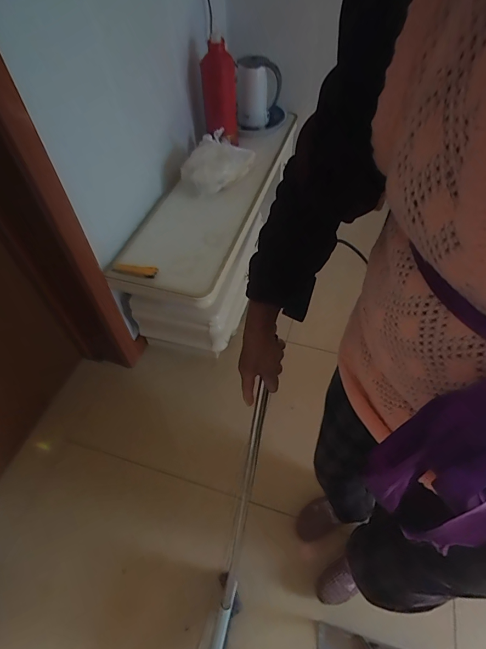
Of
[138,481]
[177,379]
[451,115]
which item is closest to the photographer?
[451,115]

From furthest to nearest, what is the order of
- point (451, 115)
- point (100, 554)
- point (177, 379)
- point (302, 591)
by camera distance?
point (177, 379) > point (100, 554) > point (302, 591) > point (451, 115)

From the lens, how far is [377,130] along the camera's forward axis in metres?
0.22

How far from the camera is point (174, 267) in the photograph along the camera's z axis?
1074 millimetres

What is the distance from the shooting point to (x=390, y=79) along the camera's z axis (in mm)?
201

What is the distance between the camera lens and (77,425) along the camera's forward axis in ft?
4.11

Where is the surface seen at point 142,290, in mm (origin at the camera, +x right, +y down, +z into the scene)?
(-296, -101, 1071)

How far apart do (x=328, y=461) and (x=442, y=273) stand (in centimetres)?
52.3

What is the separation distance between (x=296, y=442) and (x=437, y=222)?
1.09 metres

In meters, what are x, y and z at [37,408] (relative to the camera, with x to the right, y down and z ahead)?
(-0.705, 0.288, 1.239)

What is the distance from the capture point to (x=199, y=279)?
3.507 ft

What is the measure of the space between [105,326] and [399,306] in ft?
4.08

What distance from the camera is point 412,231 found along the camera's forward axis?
0.727 ft

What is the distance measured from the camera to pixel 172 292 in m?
1.04

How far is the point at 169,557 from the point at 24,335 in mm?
791

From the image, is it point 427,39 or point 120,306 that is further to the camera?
point 120,306

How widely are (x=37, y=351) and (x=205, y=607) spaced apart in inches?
35.49

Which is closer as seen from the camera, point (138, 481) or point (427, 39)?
point (427, 39)

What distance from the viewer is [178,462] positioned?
119.7cm

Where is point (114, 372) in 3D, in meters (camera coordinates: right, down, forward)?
(-0.484, 0.181, 1.367)

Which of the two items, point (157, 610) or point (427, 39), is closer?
point (427, 39)

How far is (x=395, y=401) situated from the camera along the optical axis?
14.01 inches

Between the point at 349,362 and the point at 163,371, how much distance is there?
104.4cm
